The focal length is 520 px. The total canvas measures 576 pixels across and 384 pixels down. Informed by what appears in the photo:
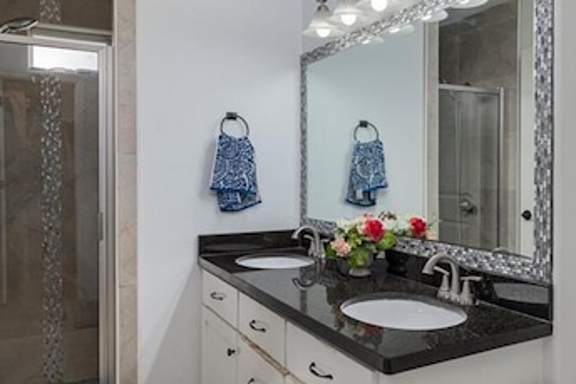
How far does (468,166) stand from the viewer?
5.87ft

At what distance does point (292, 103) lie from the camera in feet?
9.57

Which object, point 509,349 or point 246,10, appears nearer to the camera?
point 509,349

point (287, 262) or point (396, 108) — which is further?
point (287, 262)

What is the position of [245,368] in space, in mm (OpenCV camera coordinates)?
(-151, 677, 2088)

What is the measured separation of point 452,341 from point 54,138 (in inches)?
90.1

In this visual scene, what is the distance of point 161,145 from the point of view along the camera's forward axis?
267 cm

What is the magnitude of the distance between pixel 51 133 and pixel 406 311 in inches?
79.9

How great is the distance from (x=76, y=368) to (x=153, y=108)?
140 cm

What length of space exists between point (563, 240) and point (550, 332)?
0.26 metres

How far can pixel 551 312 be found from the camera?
4.62 ft

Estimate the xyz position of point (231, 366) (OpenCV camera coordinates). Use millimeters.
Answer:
(-216, 719, 2246)

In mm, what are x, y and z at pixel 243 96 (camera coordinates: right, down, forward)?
(-219, -505, 2817)

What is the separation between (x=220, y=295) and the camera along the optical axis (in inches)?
95.4

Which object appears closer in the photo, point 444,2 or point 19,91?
point 444,2

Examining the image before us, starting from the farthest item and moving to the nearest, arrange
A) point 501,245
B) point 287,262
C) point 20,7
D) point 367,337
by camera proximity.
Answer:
point 20,7 > point 287,262 > point 501,245 > point 367,337

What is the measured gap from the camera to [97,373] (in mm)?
2869

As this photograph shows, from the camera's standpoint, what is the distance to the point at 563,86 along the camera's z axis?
1382 mm

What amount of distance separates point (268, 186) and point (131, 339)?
987mm

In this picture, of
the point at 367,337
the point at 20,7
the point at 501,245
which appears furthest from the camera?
the point at 20,7

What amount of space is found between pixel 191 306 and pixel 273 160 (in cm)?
86

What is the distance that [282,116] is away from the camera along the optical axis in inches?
114

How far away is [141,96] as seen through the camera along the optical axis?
2.63 m
